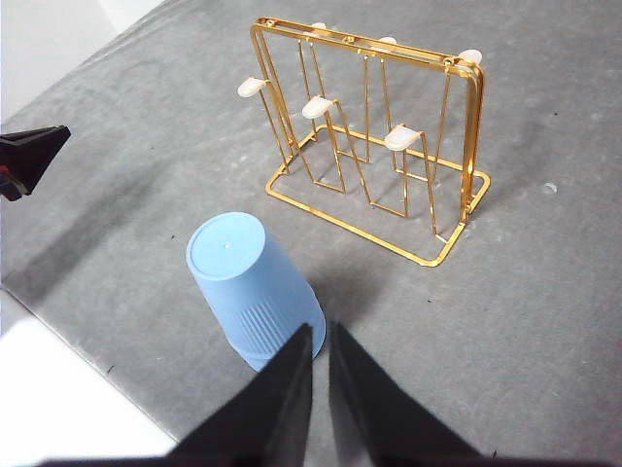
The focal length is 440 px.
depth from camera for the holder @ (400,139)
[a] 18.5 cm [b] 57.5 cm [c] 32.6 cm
c
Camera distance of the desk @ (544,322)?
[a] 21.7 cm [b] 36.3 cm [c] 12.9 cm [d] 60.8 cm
b
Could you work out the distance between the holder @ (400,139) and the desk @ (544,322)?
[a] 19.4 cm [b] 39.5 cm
a
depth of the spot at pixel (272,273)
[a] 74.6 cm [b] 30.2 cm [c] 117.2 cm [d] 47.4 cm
b
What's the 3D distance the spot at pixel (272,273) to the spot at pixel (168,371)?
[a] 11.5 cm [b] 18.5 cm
b
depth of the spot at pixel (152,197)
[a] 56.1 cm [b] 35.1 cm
a
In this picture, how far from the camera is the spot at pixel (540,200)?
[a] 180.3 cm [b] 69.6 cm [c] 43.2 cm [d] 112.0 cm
c
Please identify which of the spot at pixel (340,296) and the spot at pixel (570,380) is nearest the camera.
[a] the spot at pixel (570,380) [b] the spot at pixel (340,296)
a
